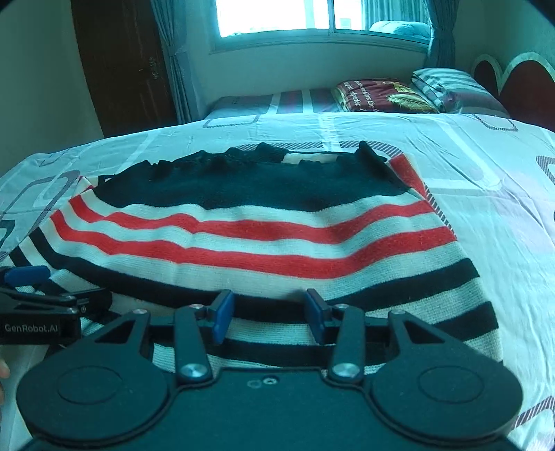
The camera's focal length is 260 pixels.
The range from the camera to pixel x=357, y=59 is 142.0 cm.
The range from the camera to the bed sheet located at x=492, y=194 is 23.7 cm.
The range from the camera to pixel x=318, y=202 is 22.3 cm.
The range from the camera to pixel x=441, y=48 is 115.7 cm.
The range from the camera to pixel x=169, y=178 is 29.3 cm.
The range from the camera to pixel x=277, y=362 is 14.0 cm.
